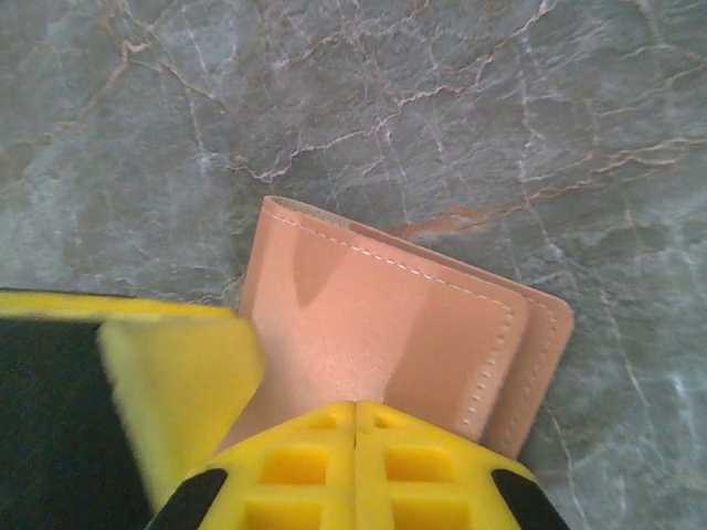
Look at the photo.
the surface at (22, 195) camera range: 18.5 cm.
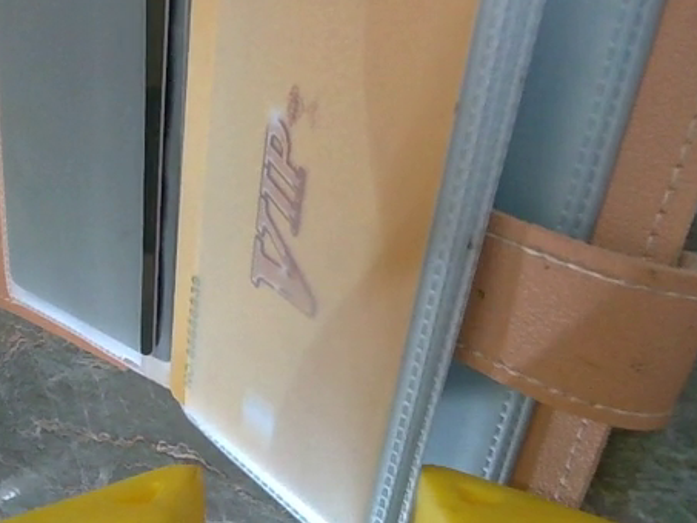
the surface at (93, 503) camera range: 7.4 cm.
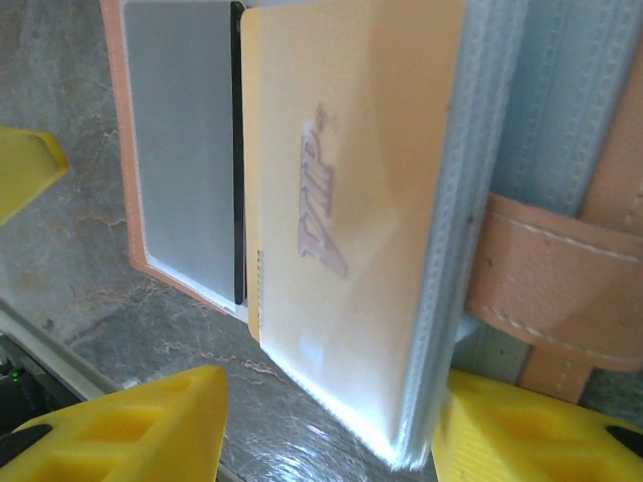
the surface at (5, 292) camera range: 36.1 cm.
